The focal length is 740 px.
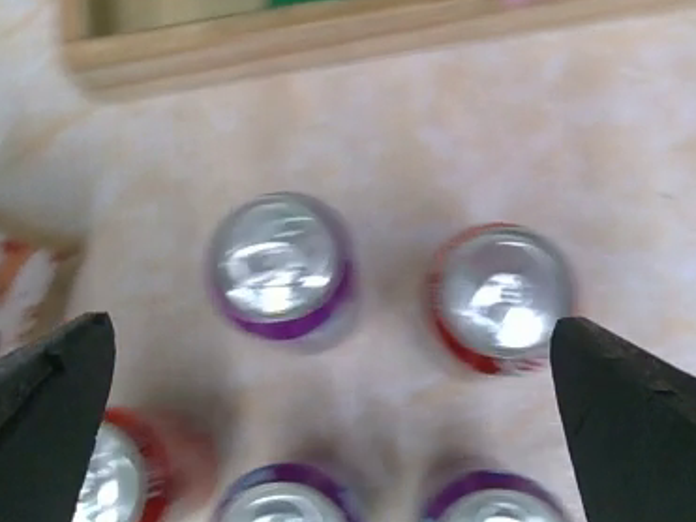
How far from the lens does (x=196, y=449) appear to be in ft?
1.25

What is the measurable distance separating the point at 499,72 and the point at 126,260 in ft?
0.81

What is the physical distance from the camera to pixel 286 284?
305 millimetres

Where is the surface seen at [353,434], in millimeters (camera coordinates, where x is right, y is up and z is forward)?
(3, -94, 403)

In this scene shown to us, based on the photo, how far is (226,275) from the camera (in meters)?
0.31

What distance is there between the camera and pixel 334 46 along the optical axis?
0.42 metres

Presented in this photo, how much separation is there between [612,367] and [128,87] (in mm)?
378

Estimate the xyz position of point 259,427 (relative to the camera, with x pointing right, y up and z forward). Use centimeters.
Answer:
(-4.8, -9.1, 40.6)

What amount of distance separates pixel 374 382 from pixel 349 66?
0.19m

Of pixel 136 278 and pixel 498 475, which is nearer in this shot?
pixel 498 475

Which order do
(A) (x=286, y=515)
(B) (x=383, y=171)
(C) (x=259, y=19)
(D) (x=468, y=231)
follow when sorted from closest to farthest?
(A) (x=286, y=515)
(D) (x=468, y=231)
(C) (x=259, y=19)
(B) (x=383, y=171)

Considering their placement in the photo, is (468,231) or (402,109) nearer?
(468,231)

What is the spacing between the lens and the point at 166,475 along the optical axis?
319mm

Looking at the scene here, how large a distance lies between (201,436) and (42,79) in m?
0.24

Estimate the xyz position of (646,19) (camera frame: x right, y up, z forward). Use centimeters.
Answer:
(18.2, 14.7, 43.9)

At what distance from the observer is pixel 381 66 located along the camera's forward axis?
0.44 m

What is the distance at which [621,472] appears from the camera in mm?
115

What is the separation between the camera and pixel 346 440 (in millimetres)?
402

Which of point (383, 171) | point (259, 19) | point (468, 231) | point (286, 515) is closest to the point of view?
point (286, 515)

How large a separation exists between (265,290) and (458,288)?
79 millimetres

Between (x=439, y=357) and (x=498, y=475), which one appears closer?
(x=498, y=475)

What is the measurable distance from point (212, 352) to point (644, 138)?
278 mm

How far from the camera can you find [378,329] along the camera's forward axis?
0.41 m
